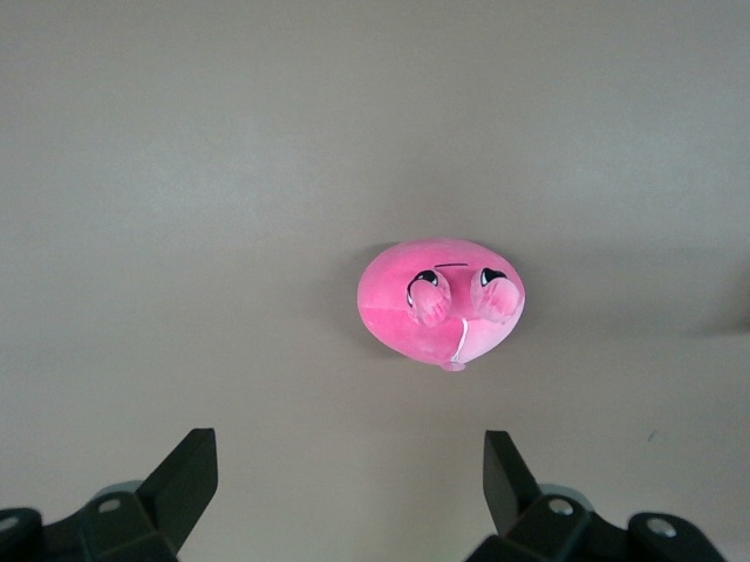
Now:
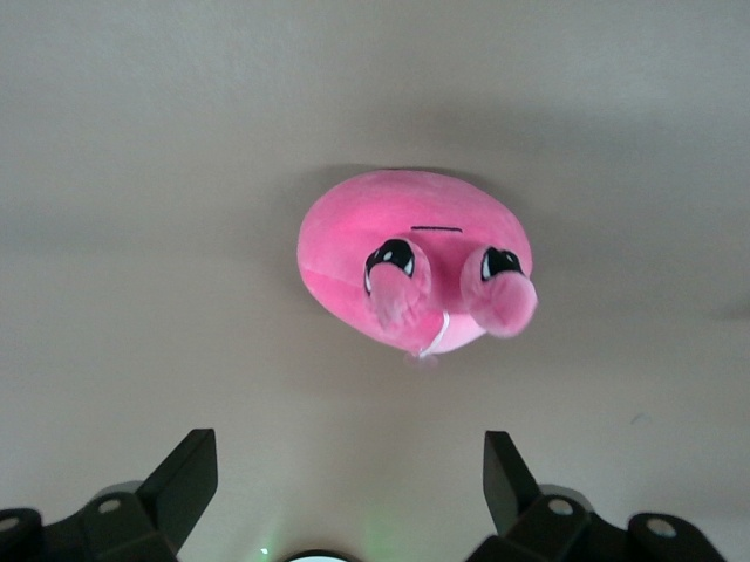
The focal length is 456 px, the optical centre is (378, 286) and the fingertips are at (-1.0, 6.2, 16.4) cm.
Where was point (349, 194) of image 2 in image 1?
[391, 253]
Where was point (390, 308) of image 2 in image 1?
[425, 304]
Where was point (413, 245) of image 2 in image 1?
[436, 272]
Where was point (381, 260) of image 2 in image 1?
[417, 282]
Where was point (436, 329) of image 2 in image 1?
[459, 334]
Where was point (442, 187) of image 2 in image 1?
[453, 243]
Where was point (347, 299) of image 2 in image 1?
[396, 321]
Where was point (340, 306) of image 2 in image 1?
[391, 330]
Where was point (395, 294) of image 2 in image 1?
[427, 295]
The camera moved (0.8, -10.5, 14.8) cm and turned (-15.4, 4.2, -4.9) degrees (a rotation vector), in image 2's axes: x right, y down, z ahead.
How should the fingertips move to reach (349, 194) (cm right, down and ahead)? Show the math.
Match in image 1: (391, 253)
Lens distortion: small
Without the rotation = (391, 253) rotated by (15.4, -4.2, 4.9) degrees = (366, 124)
Disparity in y = 124 - 194 = -70 px
Pixels from centre = 124 - 286 = -162 px
Depth = (focal length × move down - pixels from centre × move ahead) / disparity = (456 × (-10.5) - (-162) × 14.8) / (-70) = (-4788 - (-2397.6)) / (-70) = -2390.4 / (-70) = 34.1 cm
Right of the camera = (x - centre x) × depth / focal length = (349 - 378) × 34.1 / 456 = -2.2 cm
Down from the camera = (y - centre y) × depth / focal length = (194 - 286) × 34.1 / 456 = -6.9 cm
From the fingertips = (right, down, depth) - fingertips = (-2.2, -6.9, 34.1) - (-1.0, 6.2, 16.4) = (-1.2, -13.1, 17.7) cm
Between the fingers? no
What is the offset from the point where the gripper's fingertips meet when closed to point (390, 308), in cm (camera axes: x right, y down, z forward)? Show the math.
Match in image 1: (425, 304)
Lens distortion: small
Without the rotation = (425, 304) rotated by (15.4, -4.2, 4.9) degrees = (396, 183)
Disparity in y = 183 - 308 = -125 px
Pixels from centre = 183 - 286 = -103 px
Depth = (focal length × move down - pixels from centre × move ahead) / disparity = (456 × (-10.5) - (-103) × 14.8) / (-125) = (-4788 - (-1524.4)) / (-125) = -3263.6 / (-125) = 26.1 cm
Right of the camera = (x - centre x) × depth / focal length = (390 - 378) × 26.1 / 456 = 0.7 cm
Down from the camera = (y - centre y) × depth / focal length = (308 - 286) × 26.1 / 456 = 1.3 cm
From the fingertips = (right, down, depth) - fingertips = (0.7, 1.3, 26.1) - (-1.0, 6.2, 16.4) = (1.7, -4.9, 9.7) cm
Between the fingers? no
